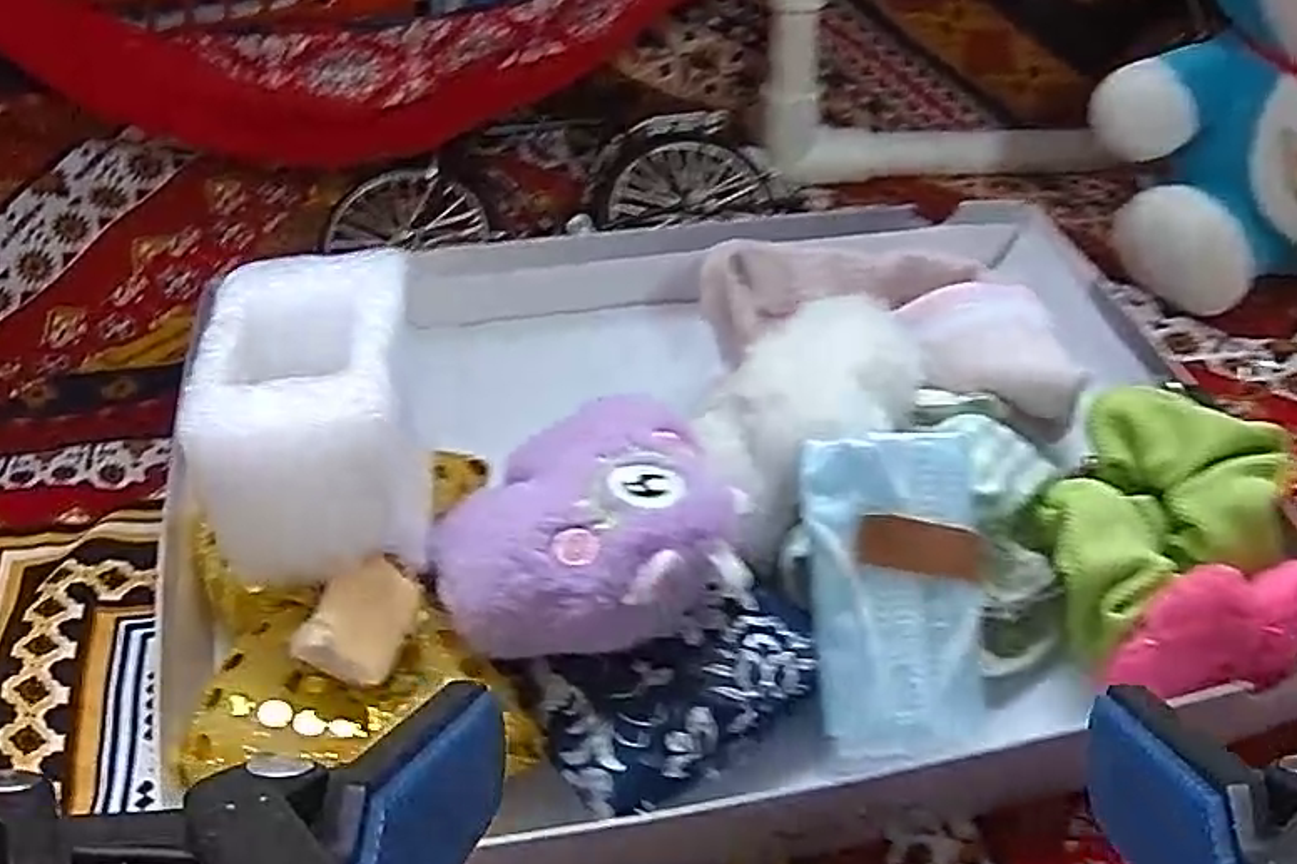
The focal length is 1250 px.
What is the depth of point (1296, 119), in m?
0.45
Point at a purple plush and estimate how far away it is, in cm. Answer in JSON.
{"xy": [589, 545], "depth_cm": 26.5}
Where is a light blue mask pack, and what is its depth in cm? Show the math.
Position in the image: (898, 587)
Edge pixels: (809, 605), (984, 589)
Size in pixels = √((984 - 809)² + (605 - 589)²) = 176 px
Physical size ≈ 4.2 cm
Distance from the camera = focal length × physical size / size in pixels = 1250 × 4.2 / 176 = 29.8 cm
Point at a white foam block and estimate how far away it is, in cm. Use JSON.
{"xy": [296, 420], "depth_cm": 24.8}
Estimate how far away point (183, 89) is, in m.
0.39
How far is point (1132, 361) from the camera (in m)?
0.41
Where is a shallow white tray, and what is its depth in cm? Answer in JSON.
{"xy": [630, 816], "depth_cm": 25.7}
